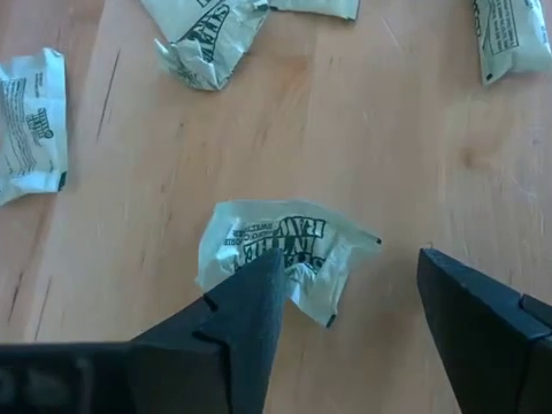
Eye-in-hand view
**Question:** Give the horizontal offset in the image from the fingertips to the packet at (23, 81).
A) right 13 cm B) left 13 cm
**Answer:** B) left 13 cm

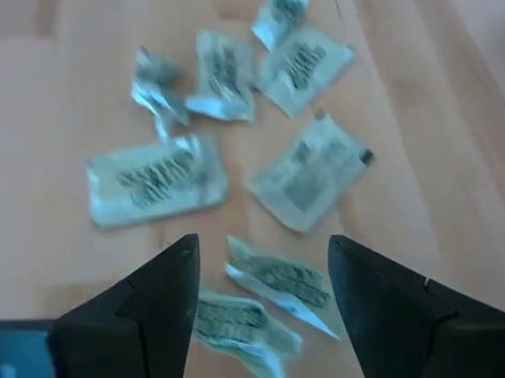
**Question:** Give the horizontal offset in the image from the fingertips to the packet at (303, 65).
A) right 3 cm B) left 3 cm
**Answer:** A) right 3 cm

